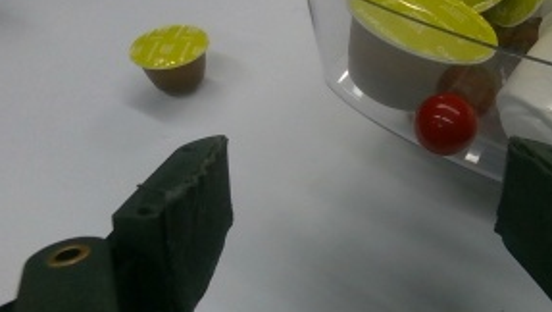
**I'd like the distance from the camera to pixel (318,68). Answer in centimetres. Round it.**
About 32 cm from the camera.

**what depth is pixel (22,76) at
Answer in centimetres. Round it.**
Close to 35 cm.

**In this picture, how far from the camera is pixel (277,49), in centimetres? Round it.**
Estimated at 34 cm.

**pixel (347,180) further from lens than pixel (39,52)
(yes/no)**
No

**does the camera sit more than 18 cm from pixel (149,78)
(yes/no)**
Yes

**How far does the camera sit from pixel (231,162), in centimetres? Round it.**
I'd say 26 cm.

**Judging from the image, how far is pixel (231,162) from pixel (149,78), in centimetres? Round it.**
Looks like 9 cm.

